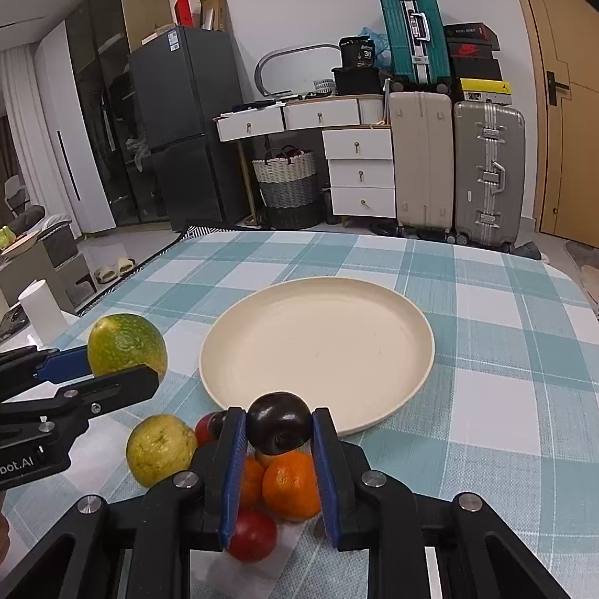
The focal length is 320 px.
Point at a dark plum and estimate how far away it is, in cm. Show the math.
Position in the image: (279, 423)
Edge pixels: (273, 393), (283, 453)
Apparent size = √((283 - 273)² + (453 - 393)²) = 61 px
Physical size ≈ 2.4 cm
Distance = focal length × physical size / apparent size = 320 × 2.4 / 61 = 12.6 cm
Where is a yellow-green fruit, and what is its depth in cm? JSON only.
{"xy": [161, 449], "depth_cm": 19.0}
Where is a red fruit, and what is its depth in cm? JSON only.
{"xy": [255, 535], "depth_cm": 15.5}
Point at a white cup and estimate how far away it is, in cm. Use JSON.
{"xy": [43, 312], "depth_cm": 56.8}
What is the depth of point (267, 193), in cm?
186.3
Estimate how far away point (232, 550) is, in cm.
15.3
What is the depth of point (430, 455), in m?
0.20
